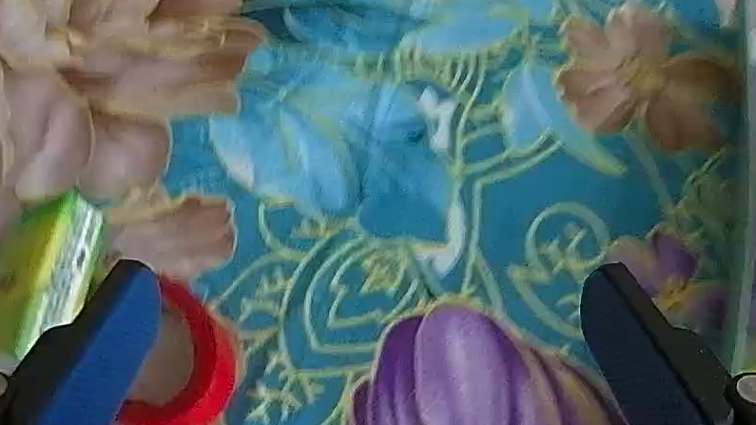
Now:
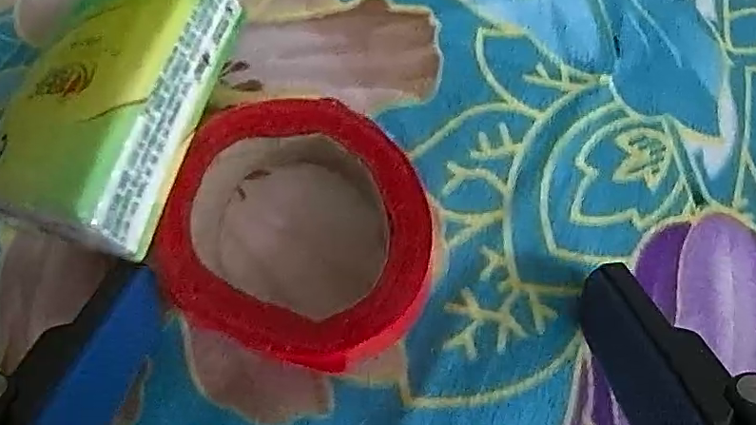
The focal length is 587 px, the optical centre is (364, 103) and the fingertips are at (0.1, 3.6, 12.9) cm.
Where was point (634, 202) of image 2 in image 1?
[377, 306]
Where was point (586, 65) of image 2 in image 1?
[337, 213]
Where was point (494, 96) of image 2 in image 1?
[271, 250]
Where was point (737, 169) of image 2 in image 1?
[465, 265]
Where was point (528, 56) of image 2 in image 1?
[294, 217]
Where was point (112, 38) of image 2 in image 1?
[27, 253]
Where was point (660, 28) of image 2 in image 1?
[397, 170]
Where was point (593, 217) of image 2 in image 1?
[345, 320]
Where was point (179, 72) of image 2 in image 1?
[65, 266]
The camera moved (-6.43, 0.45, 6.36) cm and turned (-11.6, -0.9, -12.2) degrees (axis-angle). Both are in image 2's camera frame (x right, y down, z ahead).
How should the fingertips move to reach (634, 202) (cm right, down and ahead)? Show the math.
In image 1: (377, 306)
Lens distortion: too large to triangulate
Depth ≈ 12.0 cm
Right of the camera ≈ 6.0 cm
Down from the camera ≈ 2.2 cm
From the fingertips = (right, down, depth) − fingertips = (6.0, 2.2, 12.0) − (0.1, 3.6, 12.9) = (5.9, -1.4, -0.9) cm
Between the fingers? no
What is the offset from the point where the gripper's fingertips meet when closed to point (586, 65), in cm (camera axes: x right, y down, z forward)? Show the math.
In image 1: (337, 213)
Lens distortion: small
With the camera's turn undone = (337, 213) rotated by (11.6, 0.9, 12.2) degrees = (337, 87)
Parallax in x = 337 − 586 = -249 px
Pixels from centre = 337 − 364 = -27 px
Depth = (focal length × move right − pixels from centre × move ahead) / parallax = (587 × (-6.43) − (-27) × 6.36) / (-249) = (-3774.41 − (-171.72)) / (-249) = -3602.69 / (-249) = 14.5 cm
Right of the camera ≈ 5.8 cm
Down from the camera ≈ -1.0 cm
From the fingertips = (right, down, depth) − fingertips = (5.8, -1.0, 14.5) − (0.1, 3.6, 12.9) = (5.7, -4.6, 1.6) cm
Between the fingers? no
